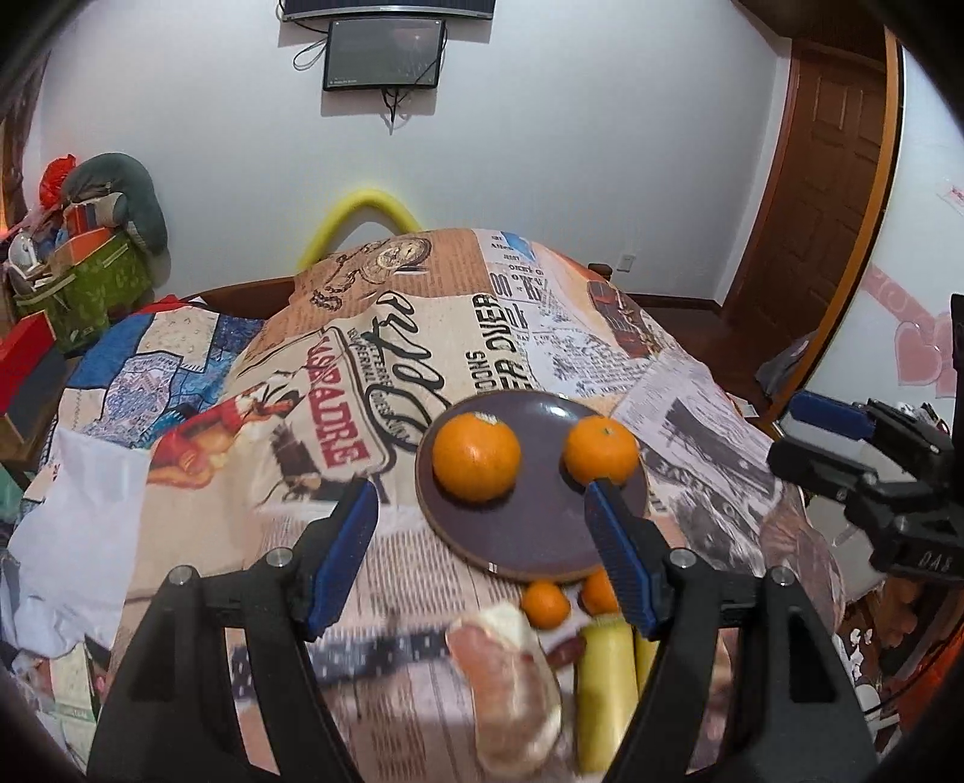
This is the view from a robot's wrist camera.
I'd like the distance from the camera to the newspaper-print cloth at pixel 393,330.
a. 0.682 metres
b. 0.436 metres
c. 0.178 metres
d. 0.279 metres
b
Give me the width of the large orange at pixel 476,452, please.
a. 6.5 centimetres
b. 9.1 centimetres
a
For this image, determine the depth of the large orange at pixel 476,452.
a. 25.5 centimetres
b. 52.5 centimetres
a
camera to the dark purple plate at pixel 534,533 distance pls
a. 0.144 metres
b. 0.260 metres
b
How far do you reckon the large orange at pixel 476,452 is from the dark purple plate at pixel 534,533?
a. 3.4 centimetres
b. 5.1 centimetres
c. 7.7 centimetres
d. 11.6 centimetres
c
